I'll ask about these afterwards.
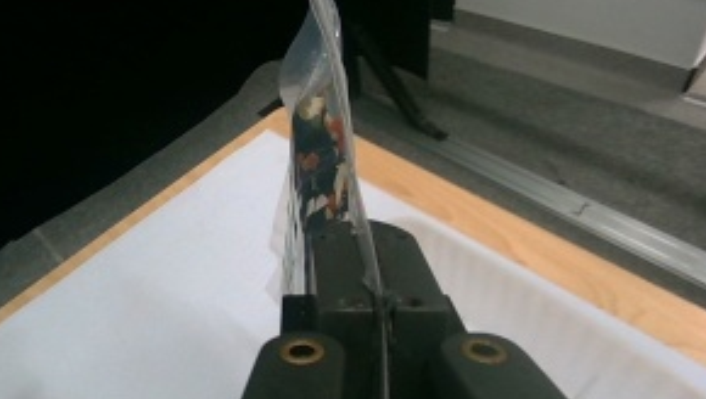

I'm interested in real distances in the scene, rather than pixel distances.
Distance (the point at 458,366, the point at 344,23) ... 1.54m
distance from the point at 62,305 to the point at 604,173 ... 1.30m
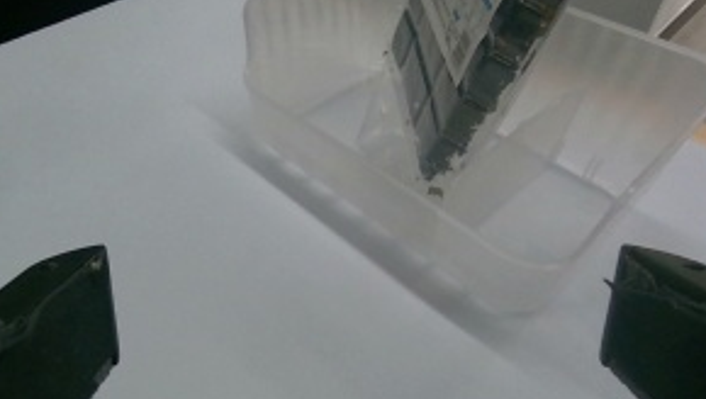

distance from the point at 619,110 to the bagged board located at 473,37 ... 0.11m
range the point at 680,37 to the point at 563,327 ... 1.86m
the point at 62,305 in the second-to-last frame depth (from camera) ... 0.48m
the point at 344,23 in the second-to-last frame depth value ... 1.51m
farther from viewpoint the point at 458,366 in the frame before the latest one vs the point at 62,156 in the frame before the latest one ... the point at 62,156 in the frame before the latest one
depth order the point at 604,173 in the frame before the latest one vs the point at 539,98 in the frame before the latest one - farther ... the point at 539,98 in the frame before the latest one
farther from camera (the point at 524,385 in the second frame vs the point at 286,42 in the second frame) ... the point at 286,42 in the second frame
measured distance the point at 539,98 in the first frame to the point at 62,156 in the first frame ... 1.34m
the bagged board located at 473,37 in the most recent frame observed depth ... 0.26m
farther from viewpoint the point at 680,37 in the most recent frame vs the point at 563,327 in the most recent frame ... the point at 680,37 in the most recent frame
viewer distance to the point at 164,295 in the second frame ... 0.27m
